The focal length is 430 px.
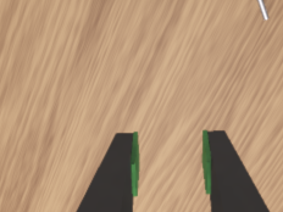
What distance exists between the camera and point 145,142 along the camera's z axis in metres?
0.323

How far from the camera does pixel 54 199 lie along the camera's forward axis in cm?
35.4

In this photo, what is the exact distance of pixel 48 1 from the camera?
0.871 feet

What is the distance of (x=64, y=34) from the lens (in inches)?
10.92
